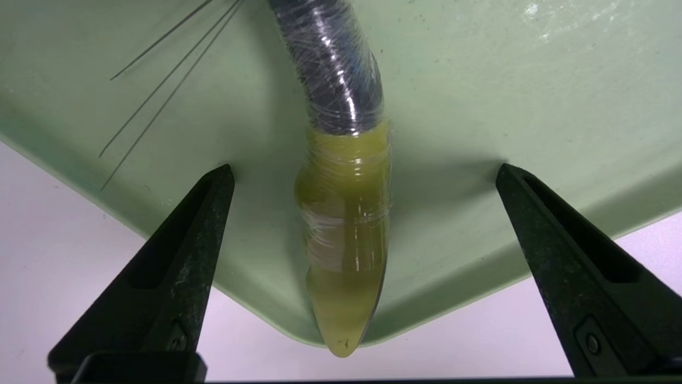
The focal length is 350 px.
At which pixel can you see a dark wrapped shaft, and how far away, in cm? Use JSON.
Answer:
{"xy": [335, 65], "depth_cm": 7.6}

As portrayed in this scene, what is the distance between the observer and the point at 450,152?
4.80 inches

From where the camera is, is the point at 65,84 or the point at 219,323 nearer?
the point at 65,84

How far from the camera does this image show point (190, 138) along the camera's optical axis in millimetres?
118

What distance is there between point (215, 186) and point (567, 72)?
0.367ft

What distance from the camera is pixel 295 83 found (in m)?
0.11

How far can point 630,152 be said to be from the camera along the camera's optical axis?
121mm

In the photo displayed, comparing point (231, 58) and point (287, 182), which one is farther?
point (287, 182)

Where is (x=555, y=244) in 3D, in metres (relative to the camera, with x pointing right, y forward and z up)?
(0.053, 0.087, -0.013)

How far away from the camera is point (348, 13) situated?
0.07m

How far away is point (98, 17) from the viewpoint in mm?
97

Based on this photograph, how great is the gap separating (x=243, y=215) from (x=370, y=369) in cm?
12.5

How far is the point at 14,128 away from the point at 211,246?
0.08 metres

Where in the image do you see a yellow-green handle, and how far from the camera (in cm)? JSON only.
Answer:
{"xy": [345, 234], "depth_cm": 10.3}

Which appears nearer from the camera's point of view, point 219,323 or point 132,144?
point 132,144

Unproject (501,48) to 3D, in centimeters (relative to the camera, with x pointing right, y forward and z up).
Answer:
(4.7, 10.2, 4.2)

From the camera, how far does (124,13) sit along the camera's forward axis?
0.10m

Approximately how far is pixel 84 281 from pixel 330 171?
0.471 ft

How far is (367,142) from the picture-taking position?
86 millimetres
